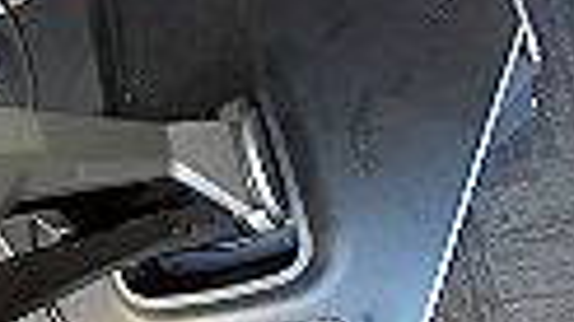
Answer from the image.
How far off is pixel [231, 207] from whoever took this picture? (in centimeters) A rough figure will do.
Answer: approximately 31 cm
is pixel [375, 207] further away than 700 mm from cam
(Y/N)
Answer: N
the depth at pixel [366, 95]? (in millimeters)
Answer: approximately 405 mm
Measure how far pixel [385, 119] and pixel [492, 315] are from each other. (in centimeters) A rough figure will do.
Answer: approximately 44 cm
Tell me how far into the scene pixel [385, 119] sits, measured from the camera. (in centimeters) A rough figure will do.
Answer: approximately 40 cm
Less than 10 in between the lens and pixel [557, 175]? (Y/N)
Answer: N
